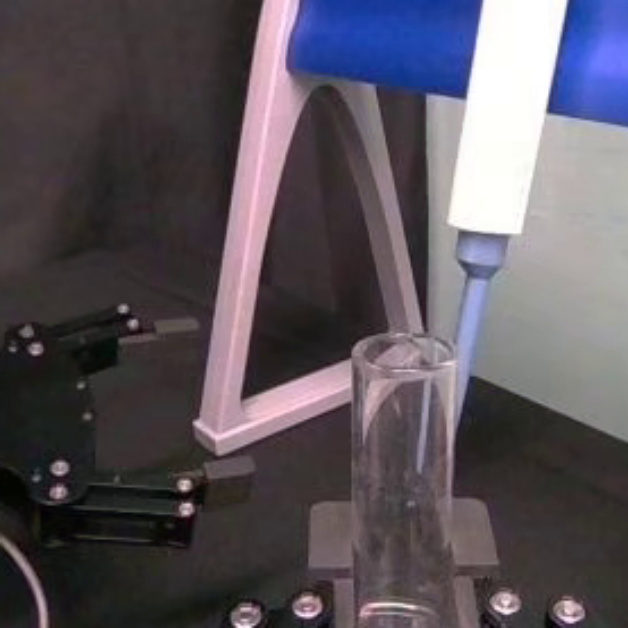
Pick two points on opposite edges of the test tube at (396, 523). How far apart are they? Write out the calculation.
Actual span ≈ 1.6 cm
Endpoints: (352, 523), (452, 523)
Span in the image = 452 - 352 = 100 px
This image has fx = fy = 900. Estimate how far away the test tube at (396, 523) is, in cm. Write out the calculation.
Distance = focal length * actual span / span in the image = 900 * 1.6 / 100 = 14.4 cm
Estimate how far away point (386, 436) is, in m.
0.14
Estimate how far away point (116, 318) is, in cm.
36.1
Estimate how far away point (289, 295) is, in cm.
68.6
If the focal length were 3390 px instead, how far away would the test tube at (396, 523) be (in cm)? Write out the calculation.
Distance = focal length * actual span / span in the image = 3390 * 1.6 / 100 = 54.2 cm
